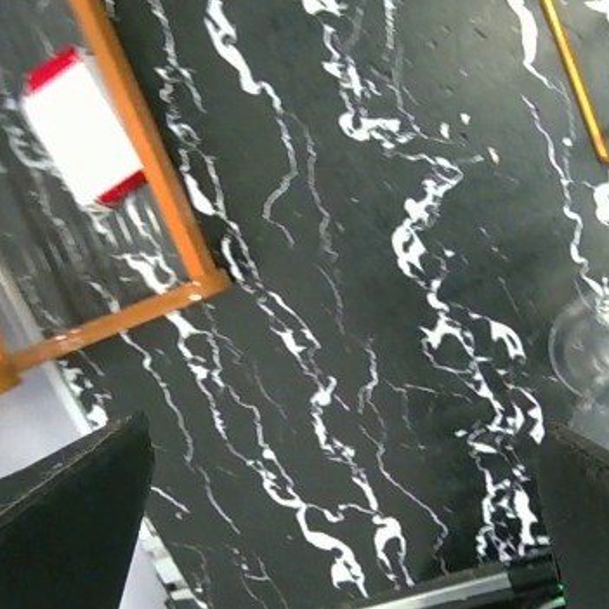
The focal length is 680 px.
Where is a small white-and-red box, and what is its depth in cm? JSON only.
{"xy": [70, 110], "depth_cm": 37.3}
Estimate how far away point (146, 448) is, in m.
0.15
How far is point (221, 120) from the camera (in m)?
0.38
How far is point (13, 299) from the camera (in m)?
0.44
